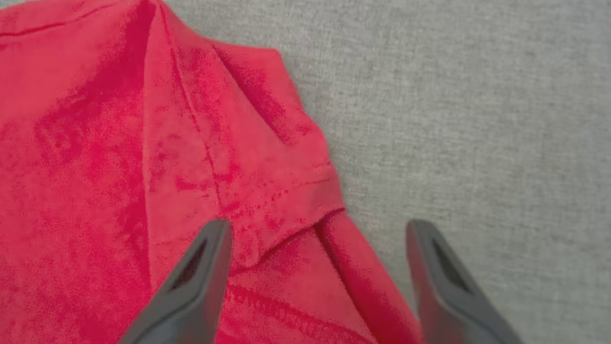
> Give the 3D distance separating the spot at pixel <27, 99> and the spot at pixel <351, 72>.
12.1 cm
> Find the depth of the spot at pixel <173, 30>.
15.4 cm
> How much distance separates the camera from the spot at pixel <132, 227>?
15.3 cm
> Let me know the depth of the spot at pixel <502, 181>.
15.6 cm
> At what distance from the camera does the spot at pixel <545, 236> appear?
15.0 cm
